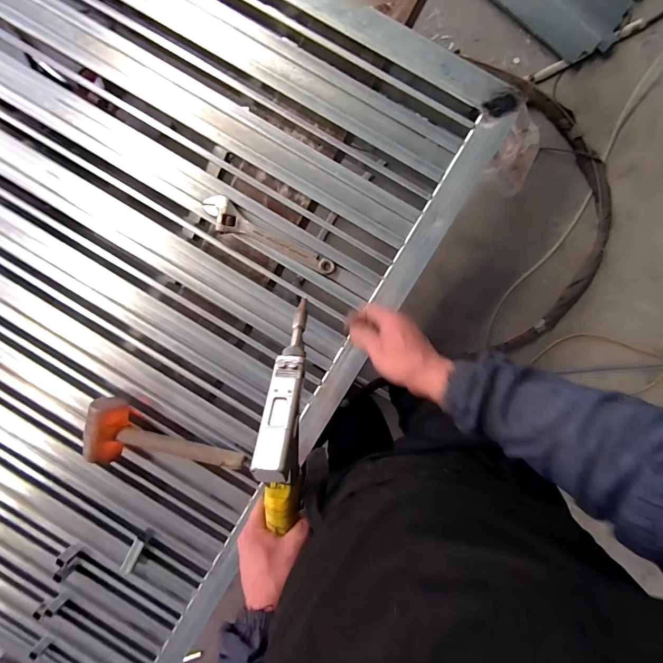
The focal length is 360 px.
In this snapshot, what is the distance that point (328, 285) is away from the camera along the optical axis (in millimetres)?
614

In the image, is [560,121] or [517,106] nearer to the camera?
[517,106]

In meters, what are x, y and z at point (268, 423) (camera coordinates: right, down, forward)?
(-0.064, 0.095, 0.377)

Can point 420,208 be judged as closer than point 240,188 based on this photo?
Yes

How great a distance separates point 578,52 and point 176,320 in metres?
1.486

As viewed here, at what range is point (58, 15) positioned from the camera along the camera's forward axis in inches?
26.04

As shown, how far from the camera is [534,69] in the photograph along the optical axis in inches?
46.57

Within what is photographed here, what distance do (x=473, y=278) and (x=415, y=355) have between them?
3.421ft

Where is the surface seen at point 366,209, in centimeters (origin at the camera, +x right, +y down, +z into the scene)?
(6.0, -20.1, 58.4)

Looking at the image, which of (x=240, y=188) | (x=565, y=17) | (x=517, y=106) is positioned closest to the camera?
(x=517, y=106)

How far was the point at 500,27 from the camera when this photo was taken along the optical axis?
1182 millimetres

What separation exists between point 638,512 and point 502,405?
128mm

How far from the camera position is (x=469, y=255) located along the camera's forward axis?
132.1cm

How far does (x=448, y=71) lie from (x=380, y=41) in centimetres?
11.9

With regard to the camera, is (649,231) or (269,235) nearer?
(269,235)

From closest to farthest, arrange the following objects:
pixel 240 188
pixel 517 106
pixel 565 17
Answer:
pixel 517 106 → pixel 240 188 → pixel 565 17

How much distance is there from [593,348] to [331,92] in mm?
1328

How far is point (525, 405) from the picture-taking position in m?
0.344

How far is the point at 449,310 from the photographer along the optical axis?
1395 mm

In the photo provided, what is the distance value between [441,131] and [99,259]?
2.154 ft

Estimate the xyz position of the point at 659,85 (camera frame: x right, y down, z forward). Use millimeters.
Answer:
(1087, -815, 1114)

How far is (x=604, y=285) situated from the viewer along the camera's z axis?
1.271 metres

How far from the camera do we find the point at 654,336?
49.62 inches
